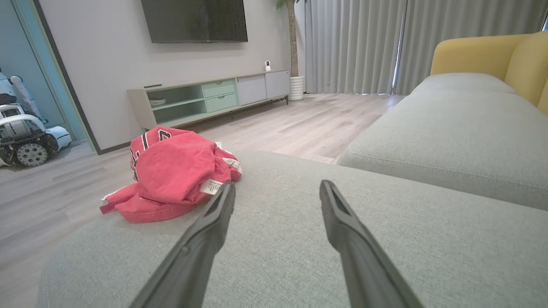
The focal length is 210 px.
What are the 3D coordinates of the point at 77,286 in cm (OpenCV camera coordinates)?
(-24.0, 14.1, 24.6)

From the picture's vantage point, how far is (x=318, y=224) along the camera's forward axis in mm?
265

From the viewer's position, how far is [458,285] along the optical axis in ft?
0.571

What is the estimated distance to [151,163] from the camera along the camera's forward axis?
0.320 meters

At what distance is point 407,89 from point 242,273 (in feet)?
12.335

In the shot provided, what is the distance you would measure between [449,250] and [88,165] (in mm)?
2250

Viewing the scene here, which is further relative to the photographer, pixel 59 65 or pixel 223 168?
pixel 59 65

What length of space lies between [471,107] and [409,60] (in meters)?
2.844

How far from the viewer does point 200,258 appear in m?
0.070

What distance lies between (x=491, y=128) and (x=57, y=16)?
258.3 centimetres

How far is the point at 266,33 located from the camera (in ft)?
9.816

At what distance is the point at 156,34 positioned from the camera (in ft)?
6.217

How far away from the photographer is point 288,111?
2808 mm

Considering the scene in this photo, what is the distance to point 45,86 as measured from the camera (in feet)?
7.119

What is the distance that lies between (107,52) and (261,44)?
1.923m

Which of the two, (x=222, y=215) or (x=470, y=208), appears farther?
(x=470, y=208)

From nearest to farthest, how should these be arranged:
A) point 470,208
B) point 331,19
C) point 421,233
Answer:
point 421,233 < point 470,208 < point 331,19

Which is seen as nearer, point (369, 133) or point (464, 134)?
point (464, 134)

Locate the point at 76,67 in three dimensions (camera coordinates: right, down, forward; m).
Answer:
(-1.582, -0.834, 1.612)

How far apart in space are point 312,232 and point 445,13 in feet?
12.163

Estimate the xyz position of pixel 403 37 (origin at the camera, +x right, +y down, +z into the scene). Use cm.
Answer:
(180.4, -188.6, 288.0)

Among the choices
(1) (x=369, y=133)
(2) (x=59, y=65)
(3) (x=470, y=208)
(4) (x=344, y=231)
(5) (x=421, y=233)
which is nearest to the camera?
(4) (x=344, y=231)

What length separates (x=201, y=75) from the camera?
2.421 m
